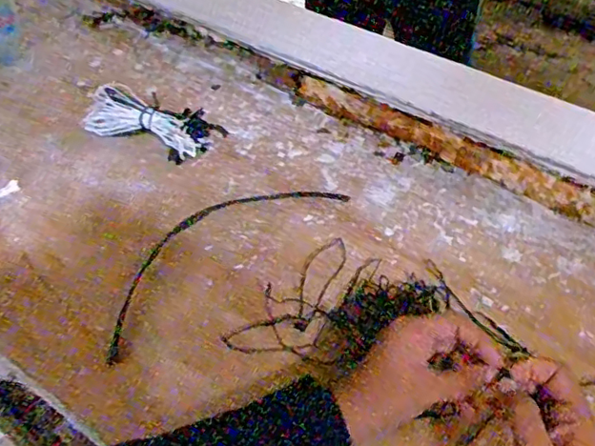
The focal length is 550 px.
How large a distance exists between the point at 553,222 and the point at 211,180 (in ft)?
1.229

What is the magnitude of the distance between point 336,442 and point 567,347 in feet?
0.752

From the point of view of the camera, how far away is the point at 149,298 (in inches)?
20.38

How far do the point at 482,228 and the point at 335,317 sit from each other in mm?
195

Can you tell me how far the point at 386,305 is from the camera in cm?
50.8

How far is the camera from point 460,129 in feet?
2.000

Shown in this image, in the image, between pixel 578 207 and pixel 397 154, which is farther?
pixel 397 154

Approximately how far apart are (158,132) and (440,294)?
0.360 meters

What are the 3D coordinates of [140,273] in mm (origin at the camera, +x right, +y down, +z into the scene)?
(-150, 48, 536)

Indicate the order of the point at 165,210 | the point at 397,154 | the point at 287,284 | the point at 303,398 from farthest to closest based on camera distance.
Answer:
the point at 397,154, the point at 165,210, the point at 287,284, the point at 303,398

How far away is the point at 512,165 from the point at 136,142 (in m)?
0.429

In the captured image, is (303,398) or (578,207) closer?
(303,398)

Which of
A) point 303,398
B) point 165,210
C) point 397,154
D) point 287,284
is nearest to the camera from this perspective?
point 303,398

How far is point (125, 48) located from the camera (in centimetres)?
80.3

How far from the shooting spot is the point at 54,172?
2.024ft

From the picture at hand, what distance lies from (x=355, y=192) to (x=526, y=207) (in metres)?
0.188

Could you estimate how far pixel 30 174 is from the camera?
616 mm

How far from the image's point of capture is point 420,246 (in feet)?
1.853

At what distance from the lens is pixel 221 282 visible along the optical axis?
1.744 feet

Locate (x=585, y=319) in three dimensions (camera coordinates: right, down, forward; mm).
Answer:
(270, 91, 514)

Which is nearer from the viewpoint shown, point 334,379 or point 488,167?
point 334,379

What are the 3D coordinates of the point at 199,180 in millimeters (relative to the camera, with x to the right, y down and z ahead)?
(-108, -47, 619)

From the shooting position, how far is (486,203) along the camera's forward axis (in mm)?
601
